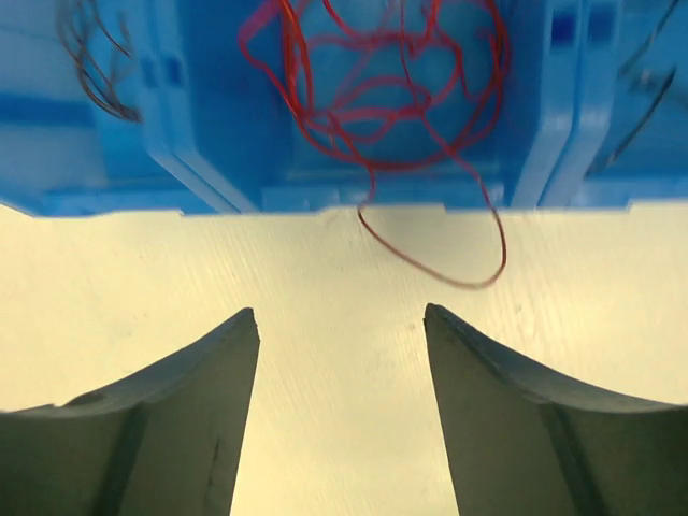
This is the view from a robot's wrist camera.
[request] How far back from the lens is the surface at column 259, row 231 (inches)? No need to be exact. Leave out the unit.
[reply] 12
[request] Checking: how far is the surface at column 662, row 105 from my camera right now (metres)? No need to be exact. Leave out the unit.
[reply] 0.21
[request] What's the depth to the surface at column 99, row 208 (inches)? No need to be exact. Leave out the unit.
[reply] 10
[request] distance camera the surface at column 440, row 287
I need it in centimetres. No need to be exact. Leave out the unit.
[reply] 28
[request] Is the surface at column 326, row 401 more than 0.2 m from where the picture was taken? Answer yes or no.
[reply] Yes
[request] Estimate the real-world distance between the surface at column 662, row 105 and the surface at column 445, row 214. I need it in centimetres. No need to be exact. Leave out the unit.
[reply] 12
